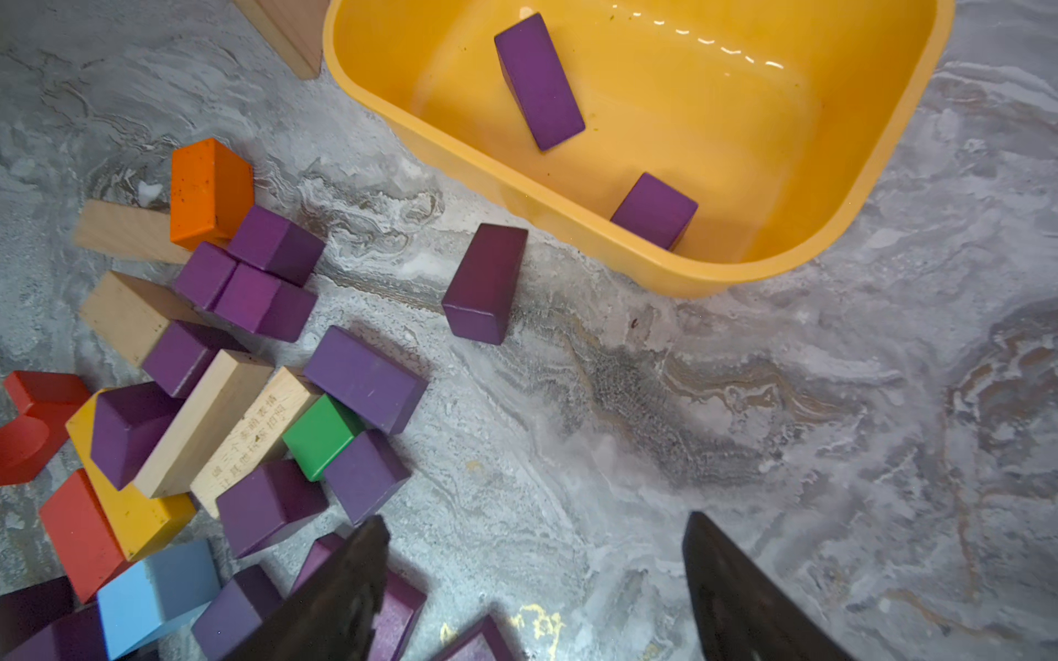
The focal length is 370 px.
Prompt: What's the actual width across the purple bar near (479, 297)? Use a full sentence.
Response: Measured across, the purple bar near (479, 297) comes to 3.3 cm.

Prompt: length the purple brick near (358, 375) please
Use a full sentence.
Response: Tip to tip, the purple brick near (358, 375) measures about 6.3 cm.

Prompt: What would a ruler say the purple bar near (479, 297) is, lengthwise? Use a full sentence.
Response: The actual length of the purple bar near (479, 297) is close to 6.3 cm.

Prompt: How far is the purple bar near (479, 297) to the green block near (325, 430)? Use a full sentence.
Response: As the crow flies, the purple bar near (479, 297) to the green block near (325, 430) is 10.3 cm.

